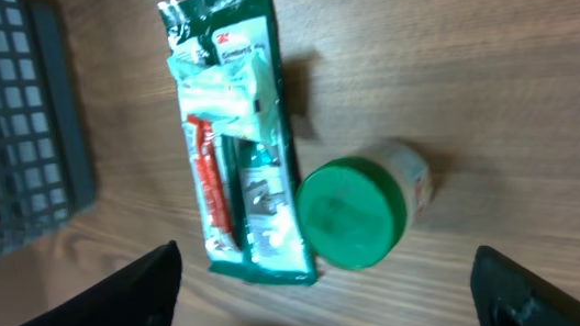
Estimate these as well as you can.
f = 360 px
**Question:** to reach the green-lidded jar do the jaws go right?
Options: No | Yes
**Answer:** Yes

**Question:** How far is the green package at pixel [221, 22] displaced sideways from the gripper fingers?
Options: 10.1 centimeters left | 10.1 centimeters right
**Answer:** 10.1 centimeters left

**Question:** up/down in my cam frame to face the green package
Options: up | down
**Answer:** up

